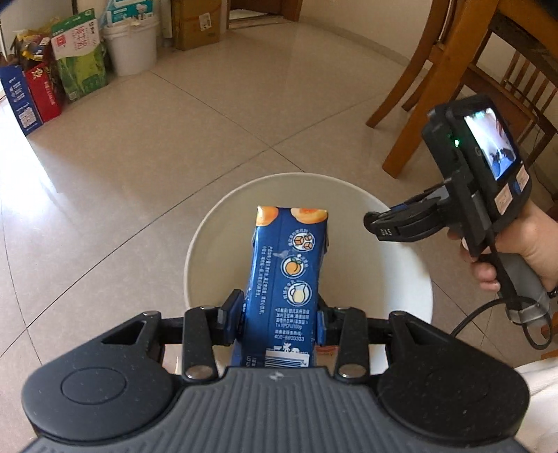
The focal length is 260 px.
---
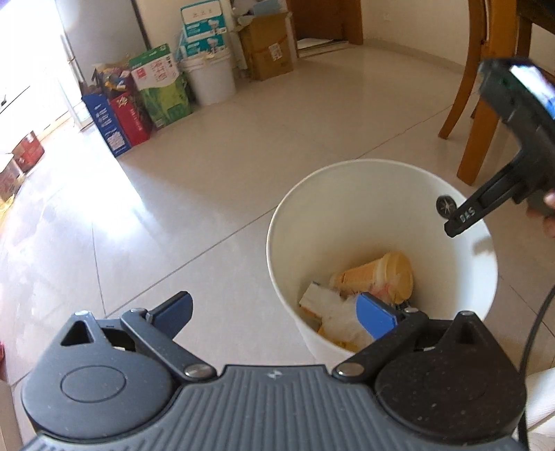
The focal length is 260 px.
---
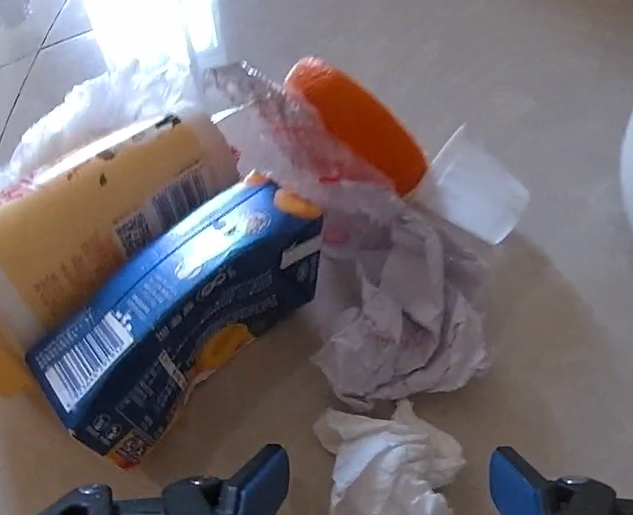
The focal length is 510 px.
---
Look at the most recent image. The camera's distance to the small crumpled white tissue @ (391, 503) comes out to 14.7 cm.
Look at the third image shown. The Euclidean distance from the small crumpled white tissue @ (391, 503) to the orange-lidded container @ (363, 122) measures 14.2 cm.
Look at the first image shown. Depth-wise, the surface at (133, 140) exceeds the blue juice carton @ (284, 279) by 51.2 cm.
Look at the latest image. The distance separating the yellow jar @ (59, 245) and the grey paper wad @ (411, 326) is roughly 14.1 cm.
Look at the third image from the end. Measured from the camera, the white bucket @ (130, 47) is 75.3 cm away.
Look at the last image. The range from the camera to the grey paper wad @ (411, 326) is 19.0 cm.
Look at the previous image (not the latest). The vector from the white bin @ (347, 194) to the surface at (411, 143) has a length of 59.2 cm.
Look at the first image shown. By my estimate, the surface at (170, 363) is 36.8 cm from the camera.
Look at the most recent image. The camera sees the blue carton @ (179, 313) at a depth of 16.2 cm.
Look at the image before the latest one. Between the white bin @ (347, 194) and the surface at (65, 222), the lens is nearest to the white bin @ (347, 194).
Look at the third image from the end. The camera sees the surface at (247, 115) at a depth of 73.1 cm.
